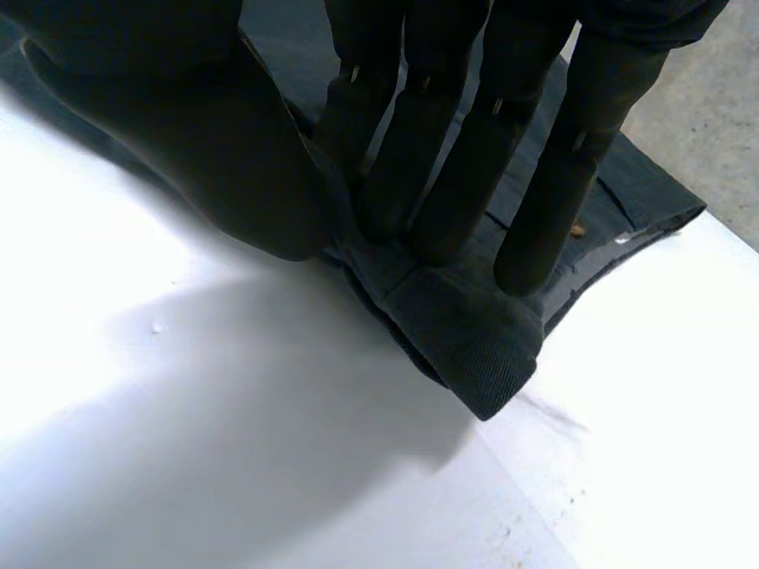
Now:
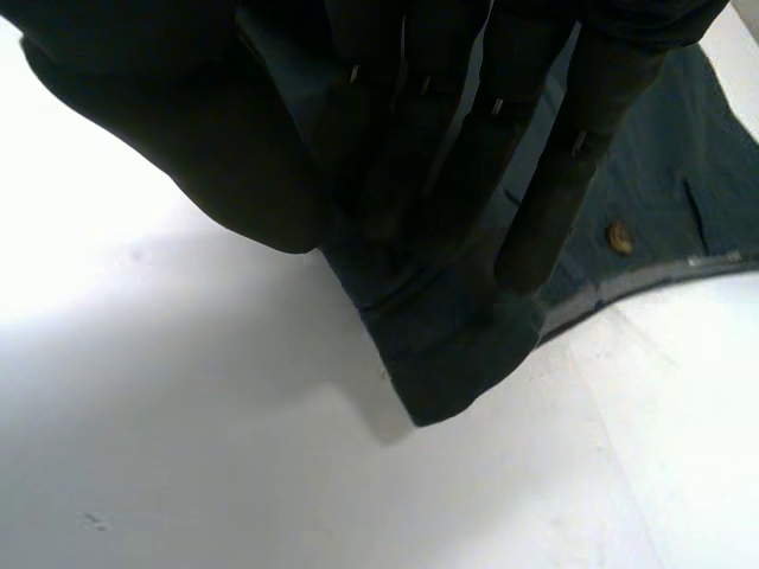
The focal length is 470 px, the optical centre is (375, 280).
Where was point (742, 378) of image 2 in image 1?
[732, 451]
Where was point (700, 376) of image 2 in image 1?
[692, 470]
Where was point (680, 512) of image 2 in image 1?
out of view
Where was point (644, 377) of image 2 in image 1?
[636, 506]
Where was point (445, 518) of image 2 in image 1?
out of view
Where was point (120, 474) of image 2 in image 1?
out of view
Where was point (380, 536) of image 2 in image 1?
out of view
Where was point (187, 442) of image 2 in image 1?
out of view
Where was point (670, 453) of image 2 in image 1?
out of view
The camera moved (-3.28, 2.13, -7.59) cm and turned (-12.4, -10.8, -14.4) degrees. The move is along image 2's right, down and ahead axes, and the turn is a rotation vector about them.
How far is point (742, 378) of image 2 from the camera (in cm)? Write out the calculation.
In image 1: (732, 451)
Lens distortion: small
With the camera's turn undone = (732, 451) rotated by (12.4, 10.8, 14.4) degrees = (807, 462)
Disparity in y = 462 - 378 = 84 px
Pixels from centre = 462 - 280 = 182 px
Depth = (focal length · move down - pixels from centre · move ahead) / disparity = (470 · 2.13 - 182 · (-7.59)) / 84 = (1001.1 - (-1381.38)) / 84 = 2382.48 / 84 = 28.4 cm
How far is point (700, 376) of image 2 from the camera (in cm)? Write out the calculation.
In image 1: (692, 470)
Lens distortion: small
With the camera's turn undone = (692, 470) rotated by (12.4, 10.8, 14.4) degrees = (752, 465)
Disparity in y = 465 - 376 = 89 px
Pixels from centre = 465 - 280 = 185 px
Depth = (focal length · move down - pixels from centre · move ahead) / disparity = (470 · 2.13 - 185 · (-7.59)) / 89 = (1001.1 - (-1404.15)) / 89 = 2405.25 / 89 = 27.0 cm
